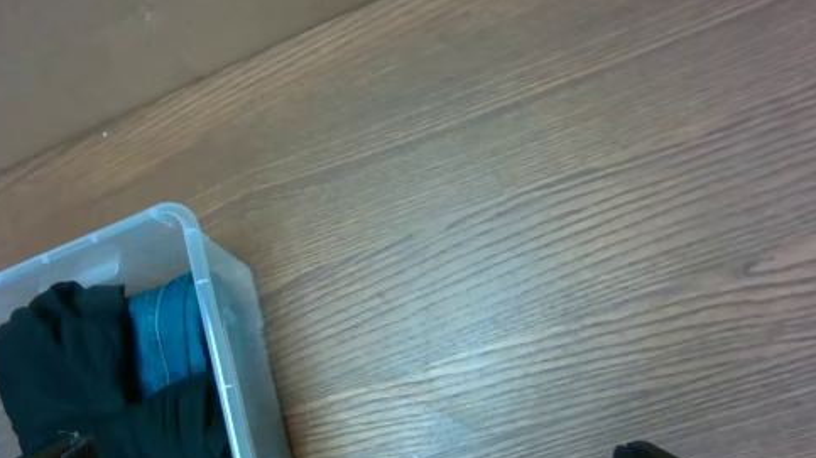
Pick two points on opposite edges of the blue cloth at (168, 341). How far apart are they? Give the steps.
True size ≈ 8.2 cm
Edges: (158, 288), (176, 381)
Size in pixels = √((176 − 158)² + (381 − 288)²) = 95 px
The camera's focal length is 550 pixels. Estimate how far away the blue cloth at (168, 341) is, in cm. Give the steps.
Depth = focal length × true size ÷ size in pixels = 550 × 8.2 ÷ 95 = 47.5 cm
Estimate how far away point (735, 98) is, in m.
0.458
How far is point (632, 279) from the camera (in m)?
0.453
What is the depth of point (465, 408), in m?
0.469
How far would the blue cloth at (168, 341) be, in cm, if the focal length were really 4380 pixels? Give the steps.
Depth = focal length × true size ÷ size in pixels = 4380 × 8.2 ÷ 95 = 378.1 cm
